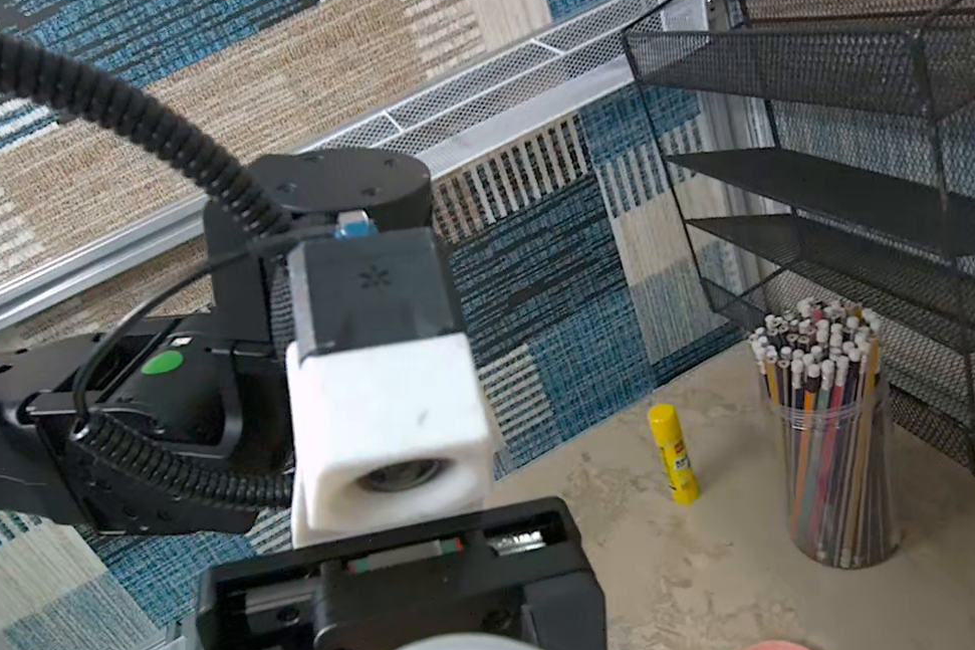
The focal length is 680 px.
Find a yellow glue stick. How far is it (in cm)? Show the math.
Location: (662, 415)
Edges: (658, 404), (688, 503)
Apparent span = sqrt((688 - 658)^2 + (503 - 404)^2) = 103 px
Real span ≈ 10.2 cm
Distance = focal length * real span / apparent span = 680 * 10.2 / 103 = 67.3 cm
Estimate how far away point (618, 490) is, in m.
0.701
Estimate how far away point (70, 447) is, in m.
0.254
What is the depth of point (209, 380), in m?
0.250
